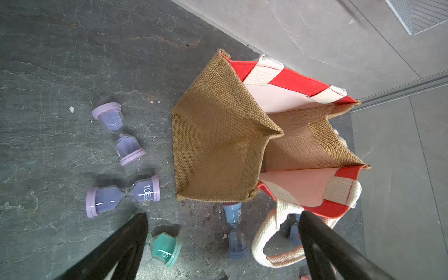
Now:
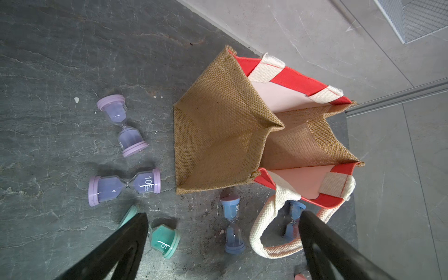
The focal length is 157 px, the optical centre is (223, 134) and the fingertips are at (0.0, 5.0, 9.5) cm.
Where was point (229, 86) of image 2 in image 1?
[225, 91]
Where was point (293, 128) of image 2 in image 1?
[295, 130]
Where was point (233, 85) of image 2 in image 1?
[229, 90]
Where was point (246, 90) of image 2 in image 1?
[241, 95]
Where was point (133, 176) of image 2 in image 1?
[132, 185]
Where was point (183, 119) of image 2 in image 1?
[182, 124]
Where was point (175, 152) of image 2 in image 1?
[174, 158]
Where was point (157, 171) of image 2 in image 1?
[155, 179]
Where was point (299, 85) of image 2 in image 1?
[299, 86]
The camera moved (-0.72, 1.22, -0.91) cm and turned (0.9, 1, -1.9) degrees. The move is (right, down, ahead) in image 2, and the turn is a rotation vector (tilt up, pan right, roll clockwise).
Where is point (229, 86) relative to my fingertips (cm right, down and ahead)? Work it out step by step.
In image 1: (225, 91)
Lens distortion: small, but non-square pixels can throw off triangulation
Depth by eye ~ 17.8 cm
Right of the camera ~ 0.7 cm
Down from the camera ~ -5.0 cm
From the fingertips = (right, down, depth) - fingertips = (0.7, -5.0, 17.8) - (0.0, 5.0, 9.5) = (0.7, -10.0, 8.3) cm
Between the fingers? no
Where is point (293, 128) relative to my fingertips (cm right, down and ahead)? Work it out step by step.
In image 1: (295, 130)
Lens distortion: small
Without the rotation = (295, 130) rotated by (-0.9, -1, 1.9) degrees = (292, 135)
Parallax in y = 135 - 128 = 7 px, too small to triangulate
Depth by eye ~ 27.9 cm
Right of the camera ~ 12.5 cm
Down from the camera ~ -0.9 cm
From the fingertips = (right, down, depth) - fingertips = (12.5, -0.9, 27.9) - (0.0, 5.0, 9.5) = (12.5, -5.9, 18.4) cm
Between the fingers? no
